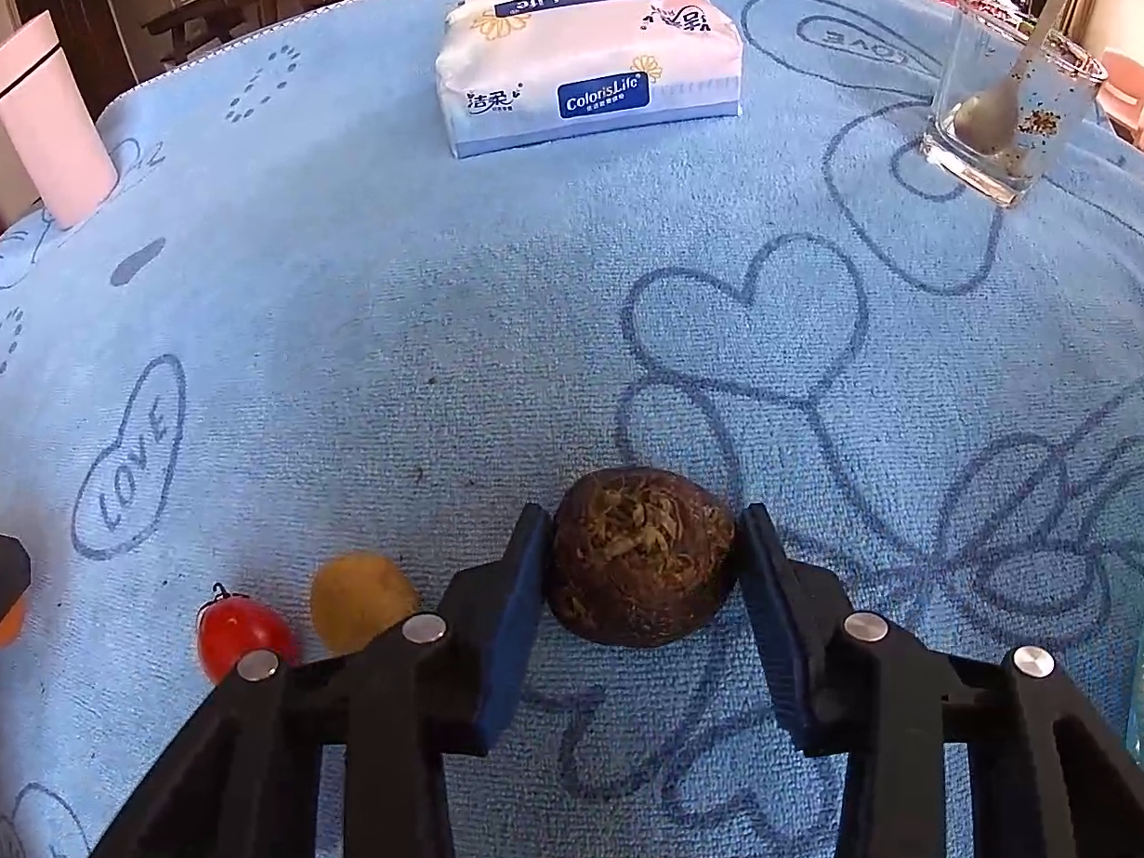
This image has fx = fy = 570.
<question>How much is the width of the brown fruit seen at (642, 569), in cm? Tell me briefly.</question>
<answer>Side to side, the width of the brown fruit seen at (642, 569) is about 4 centimetres.</answer>
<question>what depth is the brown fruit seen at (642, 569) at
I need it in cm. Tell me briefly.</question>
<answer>The camera sees the brown fruit seen at (642, 569) at a depth of 10 centimetres.</answer>
